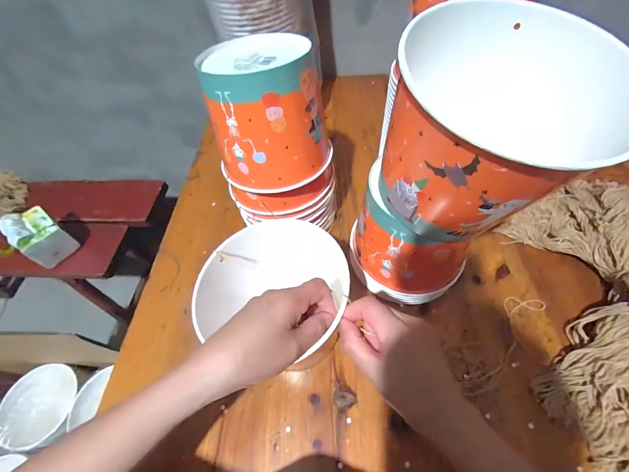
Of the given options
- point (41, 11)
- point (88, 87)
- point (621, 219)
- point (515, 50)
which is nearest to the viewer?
point (515, 50)

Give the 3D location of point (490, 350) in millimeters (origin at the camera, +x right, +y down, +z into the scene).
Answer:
(233, 151, 367)

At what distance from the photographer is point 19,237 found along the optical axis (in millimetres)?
674

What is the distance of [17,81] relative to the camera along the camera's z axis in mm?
834

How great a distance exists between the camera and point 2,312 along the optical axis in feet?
4.303

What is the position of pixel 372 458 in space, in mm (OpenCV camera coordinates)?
(66, 255, 318)

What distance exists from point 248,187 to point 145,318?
0.851ft

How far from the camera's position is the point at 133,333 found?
1.336 ft

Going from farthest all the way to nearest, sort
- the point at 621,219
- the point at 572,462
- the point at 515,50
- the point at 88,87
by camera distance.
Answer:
the point at 88,87, the point at 621,219, the point at 572,462, the point at 515,50

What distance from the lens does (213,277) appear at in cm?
31.6

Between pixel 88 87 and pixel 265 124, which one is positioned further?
pixel 88 87

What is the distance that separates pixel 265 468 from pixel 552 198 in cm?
57.4

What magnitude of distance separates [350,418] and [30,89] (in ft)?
4.141

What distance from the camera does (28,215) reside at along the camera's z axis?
736 mm

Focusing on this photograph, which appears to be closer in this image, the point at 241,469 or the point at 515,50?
the point at 515,50

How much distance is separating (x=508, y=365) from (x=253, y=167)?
1.340ft

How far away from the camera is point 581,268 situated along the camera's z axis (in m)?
0.409

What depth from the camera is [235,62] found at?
0.322 m

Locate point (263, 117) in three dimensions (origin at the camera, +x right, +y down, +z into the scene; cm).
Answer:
(-5.4, -12.8, 29.8)

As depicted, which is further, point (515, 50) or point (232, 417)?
point (232, 417)

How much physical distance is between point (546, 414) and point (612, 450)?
57 millimetres

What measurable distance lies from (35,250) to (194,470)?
0.722m

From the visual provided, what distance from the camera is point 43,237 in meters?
0.699
